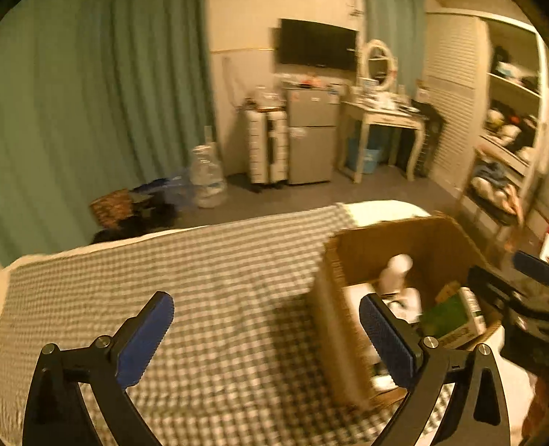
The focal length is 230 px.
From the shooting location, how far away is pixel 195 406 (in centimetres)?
23.0

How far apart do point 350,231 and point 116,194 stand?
5.748ft

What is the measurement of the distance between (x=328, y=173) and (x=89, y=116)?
1964mm

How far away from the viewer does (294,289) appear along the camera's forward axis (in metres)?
0.392

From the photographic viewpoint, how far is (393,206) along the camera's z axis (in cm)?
57.5

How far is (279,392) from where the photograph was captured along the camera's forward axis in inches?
10.02

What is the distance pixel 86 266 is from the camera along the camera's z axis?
0.407 metres

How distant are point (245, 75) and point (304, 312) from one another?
1.819 m

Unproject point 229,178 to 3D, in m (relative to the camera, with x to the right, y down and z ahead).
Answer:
(-0.395, -0.395, 1.957)

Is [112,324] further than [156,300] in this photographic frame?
Yes

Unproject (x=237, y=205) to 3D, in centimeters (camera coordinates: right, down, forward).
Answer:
(-26.8, -13.2, 164.3)

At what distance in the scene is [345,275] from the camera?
14.27 inches

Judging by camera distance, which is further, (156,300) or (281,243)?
(281,243)

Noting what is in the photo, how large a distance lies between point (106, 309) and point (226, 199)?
1378 millimetres

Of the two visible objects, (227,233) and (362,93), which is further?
(362,93)

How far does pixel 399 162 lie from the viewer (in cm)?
210.8

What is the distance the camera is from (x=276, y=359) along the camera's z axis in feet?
0.966

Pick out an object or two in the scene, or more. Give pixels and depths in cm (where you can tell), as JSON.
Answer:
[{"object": "green-and-white checked cloth", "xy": [209, 272], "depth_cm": 42.1}, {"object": "teal curtain", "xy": [91, 89]}]
